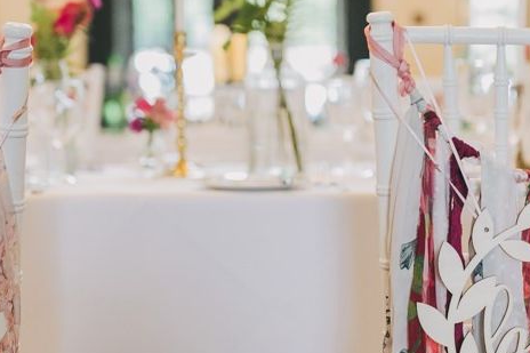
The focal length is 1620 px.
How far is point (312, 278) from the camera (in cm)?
204.6
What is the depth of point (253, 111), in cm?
234.0
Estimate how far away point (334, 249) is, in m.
2.049
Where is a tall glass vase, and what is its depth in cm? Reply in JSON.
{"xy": [276, 120], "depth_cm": 233.8}
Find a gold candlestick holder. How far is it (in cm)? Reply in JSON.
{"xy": [182, 106], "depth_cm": 246.2}
